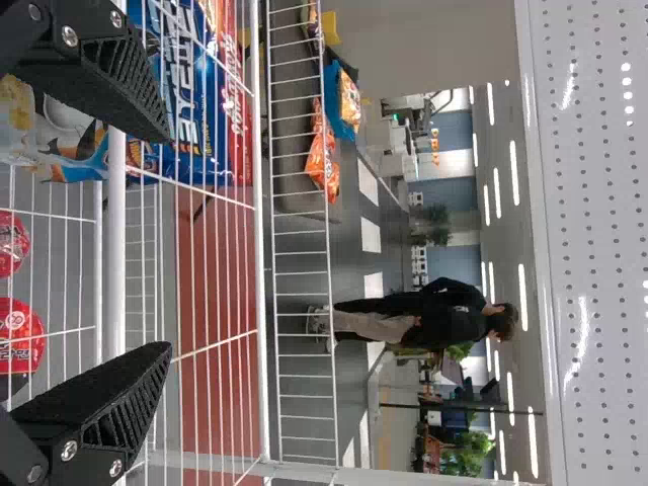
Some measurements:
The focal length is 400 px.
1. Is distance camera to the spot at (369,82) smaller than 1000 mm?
no
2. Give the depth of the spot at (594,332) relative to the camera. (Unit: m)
0.428
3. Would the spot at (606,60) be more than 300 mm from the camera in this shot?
yes
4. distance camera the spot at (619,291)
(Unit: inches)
16.6
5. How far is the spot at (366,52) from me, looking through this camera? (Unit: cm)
182.2
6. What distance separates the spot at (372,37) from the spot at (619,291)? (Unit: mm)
1612
